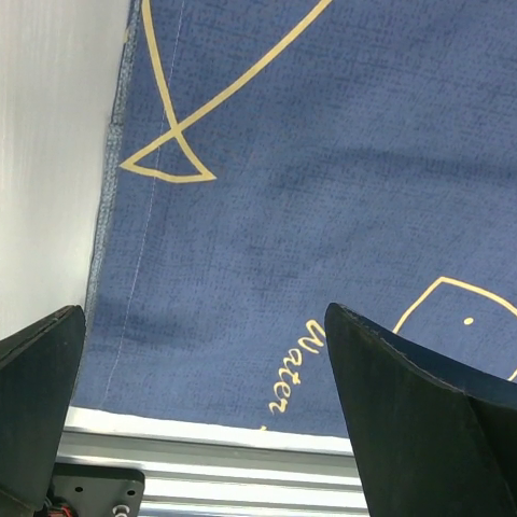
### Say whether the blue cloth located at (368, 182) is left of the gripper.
No.

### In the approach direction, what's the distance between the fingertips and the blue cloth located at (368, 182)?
10.4cm more.

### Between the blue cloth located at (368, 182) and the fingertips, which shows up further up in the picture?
The blue cloth located at (368, 182) is further up in the picture.

